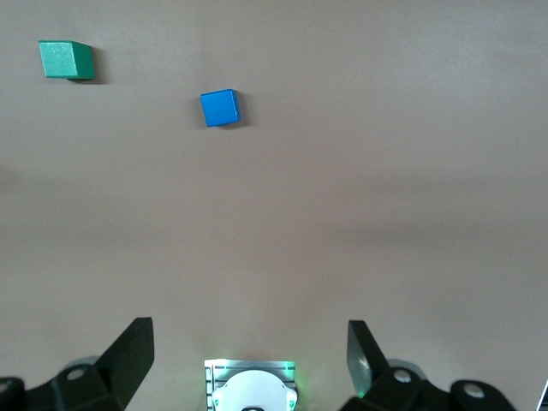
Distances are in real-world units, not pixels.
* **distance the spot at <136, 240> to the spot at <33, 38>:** 36.1 cm
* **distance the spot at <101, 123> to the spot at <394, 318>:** 66.4 cm
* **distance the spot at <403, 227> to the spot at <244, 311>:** 35.2 cm
